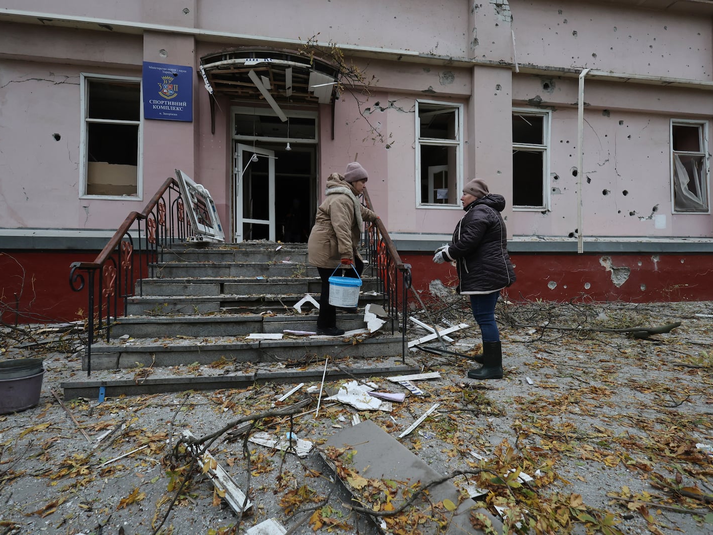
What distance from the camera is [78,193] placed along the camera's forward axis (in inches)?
237

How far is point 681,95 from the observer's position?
7934 mm

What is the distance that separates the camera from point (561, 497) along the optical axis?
1926 millimetres

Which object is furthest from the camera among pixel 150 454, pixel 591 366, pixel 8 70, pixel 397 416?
pixel 8 70

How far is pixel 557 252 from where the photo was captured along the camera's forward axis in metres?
7.09

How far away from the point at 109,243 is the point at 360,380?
276cm

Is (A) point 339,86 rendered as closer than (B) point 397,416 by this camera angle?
No

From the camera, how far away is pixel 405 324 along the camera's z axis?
12.2 feet

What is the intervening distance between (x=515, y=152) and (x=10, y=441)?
27.9 ft

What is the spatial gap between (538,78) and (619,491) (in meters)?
7.67

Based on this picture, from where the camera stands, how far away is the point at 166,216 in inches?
226

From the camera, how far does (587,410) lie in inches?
116

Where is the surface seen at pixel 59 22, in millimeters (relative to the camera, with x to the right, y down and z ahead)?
(-4645, -3819, 5714)

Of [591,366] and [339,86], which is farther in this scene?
[339,86]

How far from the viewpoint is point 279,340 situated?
359cm

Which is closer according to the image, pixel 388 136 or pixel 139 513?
pixel 139 513

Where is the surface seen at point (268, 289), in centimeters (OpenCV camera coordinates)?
(-108, 26, 453)

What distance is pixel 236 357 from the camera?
3.51 meters

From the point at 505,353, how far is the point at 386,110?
4.85 m

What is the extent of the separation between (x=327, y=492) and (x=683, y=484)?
76.2 inches

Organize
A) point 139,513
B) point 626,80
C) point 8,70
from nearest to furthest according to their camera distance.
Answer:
point 139,513 → point 8,70 → point 626,80

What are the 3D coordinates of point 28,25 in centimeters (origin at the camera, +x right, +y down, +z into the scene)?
(-518, -382, 577)

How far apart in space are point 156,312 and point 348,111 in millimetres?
4830
